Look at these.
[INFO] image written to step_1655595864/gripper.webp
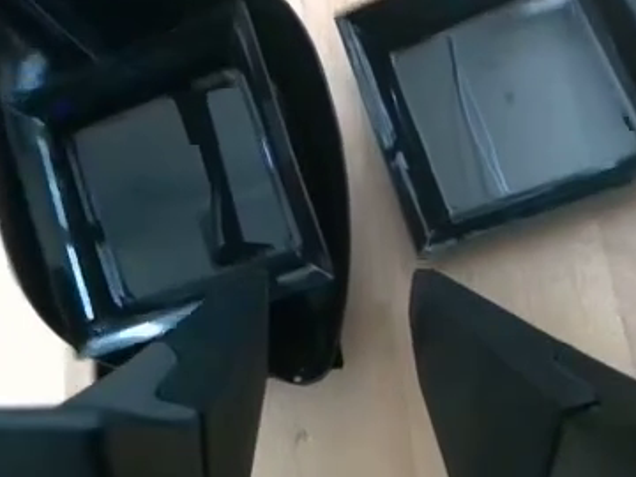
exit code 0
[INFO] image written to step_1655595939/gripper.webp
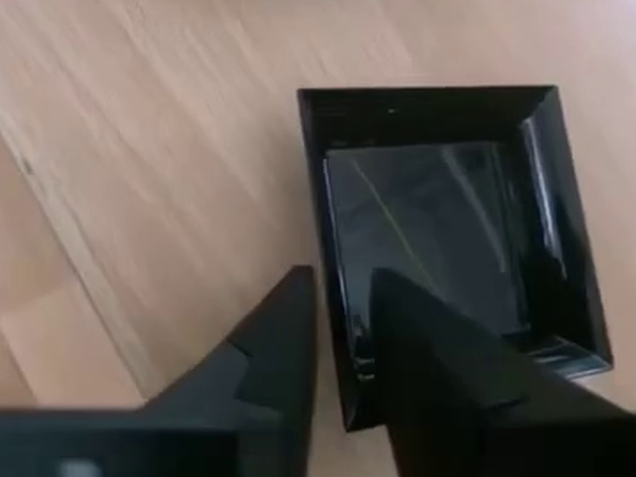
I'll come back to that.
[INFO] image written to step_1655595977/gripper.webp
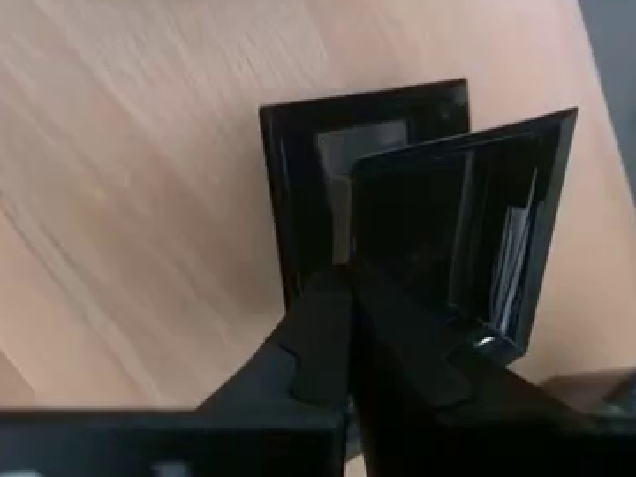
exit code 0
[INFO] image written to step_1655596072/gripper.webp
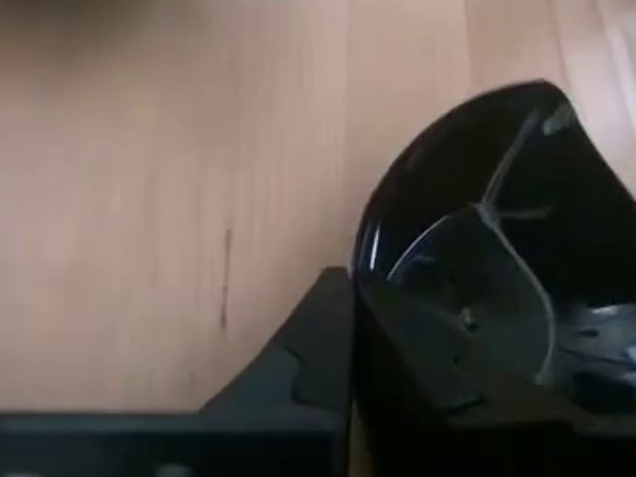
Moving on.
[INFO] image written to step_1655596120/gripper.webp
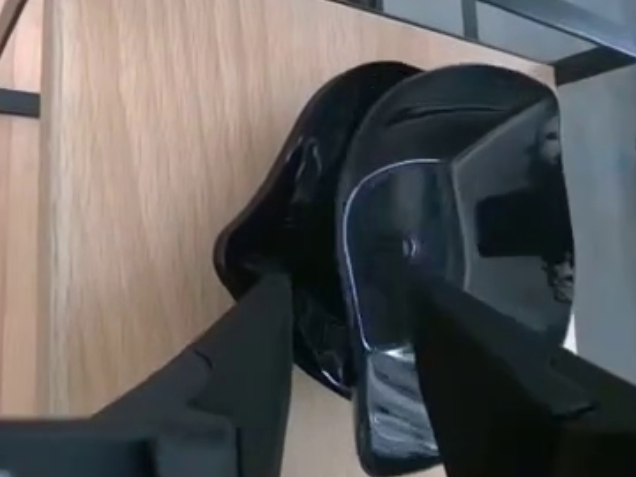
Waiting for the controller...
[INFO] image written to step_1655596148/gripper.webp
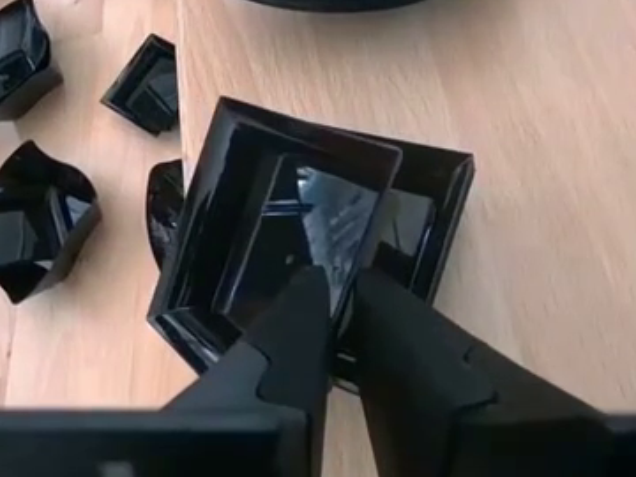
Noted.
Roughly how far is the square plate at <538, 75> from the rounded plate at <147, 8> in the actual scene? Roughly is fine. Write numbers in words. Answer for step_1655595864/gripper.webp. Ninety millimetres
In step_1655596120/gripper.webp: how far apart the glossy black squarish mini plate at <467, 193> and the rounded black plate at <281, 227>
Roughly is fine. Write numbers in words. Forty-three millimetres
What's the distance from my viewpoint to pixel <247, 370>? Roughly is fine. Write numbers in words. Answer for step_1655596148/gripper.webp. Sixty-eight millimetres
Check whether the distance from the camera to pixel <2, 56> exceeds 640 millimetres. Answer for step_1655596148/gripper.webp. No
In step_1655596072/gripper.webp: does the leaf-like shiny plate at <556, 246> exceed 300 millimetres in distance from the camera No
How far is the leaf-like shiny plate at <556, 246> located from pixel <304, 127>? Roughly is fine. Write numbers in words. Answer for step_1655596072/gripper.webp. Sixty-seven millimetres
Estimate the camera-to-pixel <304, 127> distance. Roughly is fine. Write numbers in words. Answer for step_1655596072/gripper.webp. One hundred forty-six millimetres
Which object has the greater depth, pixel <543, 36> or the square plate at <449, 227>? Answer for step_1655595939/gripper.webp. Pixel <543, 36>
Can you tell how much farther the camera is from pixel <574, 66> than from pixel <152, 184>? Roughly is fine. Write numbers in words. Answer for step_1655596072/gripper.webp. One hundred thirteen millimetres
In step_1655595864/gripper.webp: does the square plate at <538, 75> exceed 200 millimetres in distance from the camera No
